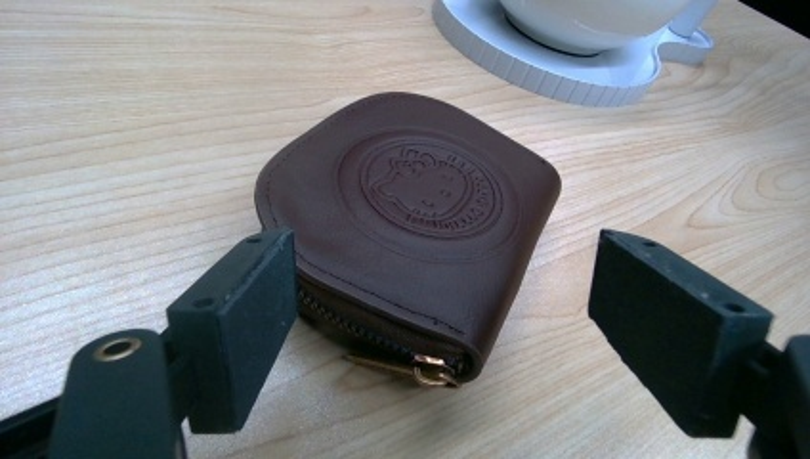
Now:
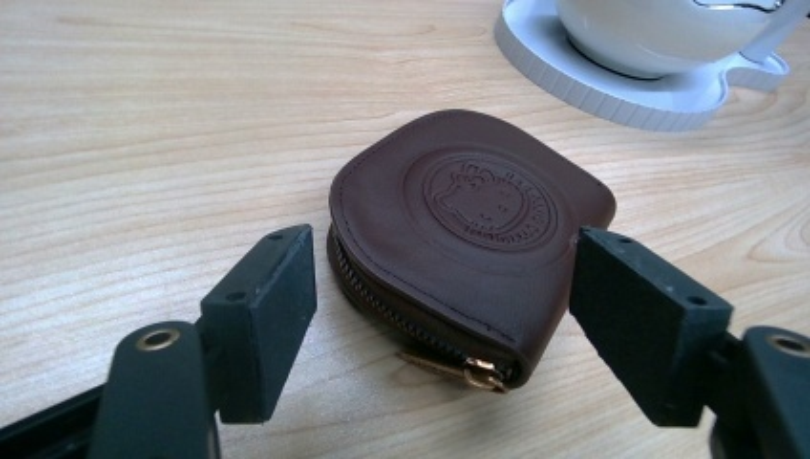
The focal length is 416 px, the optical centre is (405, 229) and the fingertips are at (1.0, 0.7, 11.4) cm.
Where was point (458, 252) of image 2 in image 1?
[400, 243]
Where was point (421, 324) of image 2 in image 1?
[364, 323]
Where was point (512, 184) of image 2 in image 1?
[455, 167]
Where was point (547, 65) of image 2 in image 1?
[486, 45]
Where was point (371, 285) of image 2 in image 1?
[307, 287]
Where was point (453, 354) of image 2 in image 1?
[401, 352]
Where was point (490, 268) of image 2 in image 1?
[434, 258]
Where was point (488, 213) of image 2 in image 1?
[430, 199]
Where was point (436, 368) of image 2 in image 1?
[385, 368]
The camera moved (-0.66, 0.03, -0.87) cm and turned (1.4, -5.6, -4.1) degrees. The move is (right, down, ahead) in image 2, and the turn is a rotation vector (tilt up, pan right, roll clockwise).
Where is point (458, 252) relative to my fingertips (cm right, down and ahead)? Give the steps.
In image 1: (400, 243)
Lens distortion: small
With the camera's turn undone = (400, 243) rotated by (-1.4, 5.6, 4.1) degrees = (439, 254)
Shift in x = 439 − 458 = -19 px
Pixels from centre = 439 − 405 = 34 px
Depth = (focal length × move right − pixels from centre × move ahead) / shift = (416 × (-0.66) − 34 × (-0.87)) / (-19) = (-274.56 − (-29.58)) / (-19) = -244.98 / (-19) = 12.9 cm
Right of the camera = (x − centre x) × depth / focal length = (458 − 405) × 12.9 / 416 = 1.6 cm
Down from the camera = (y − centre y) × depth / focal length = (252 − 229) × 12.9 / 416 = 0.7 cm
Offset = (right, down, depth) − fingertips = (1.6, 0.7, 12.9) − (1.0, 0.7, 11.4) = (0.6, 0.0, 1.5) cm
Would the fingertips close on that exact spot? maybe
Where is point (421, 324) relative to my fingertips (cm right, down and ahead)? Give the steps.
In image 1: (364, 323)
Lens distortion: small
With the camera's turn undone = (364, 323) rotated by (-1.4, 5.6, 4.1) degrees = (398, 331)
Shift in x = 398 − 421 = -23 px
Pixels from centre = 398 − 405 = -7 px
Depth = (focal length × move right − pixels from centre × move ahead) / shift = (416 × (-0.66) − (-7) × (-0.87)) / (-23) = (-274.56 − 6.09) / (-23) = -280.65 / (-23) = 12.2 cm
Right of the camera = (x − centre x) × depth / focal length = (421 − 405) × 12.2 / 416 = 0.5 cm
Down from the camera = (y − centre y) × depth / focal length = (324 − 229) × 12.2 / 416 = 2.8 cm
Offset = (right, down, depth) − fingertips = (0.5, 2.8, 12.2) − (1.0, 0.7, 11.4) = (-0.5, 2.1, 0.8) cm
Would the fingertips close on that exact spot? no
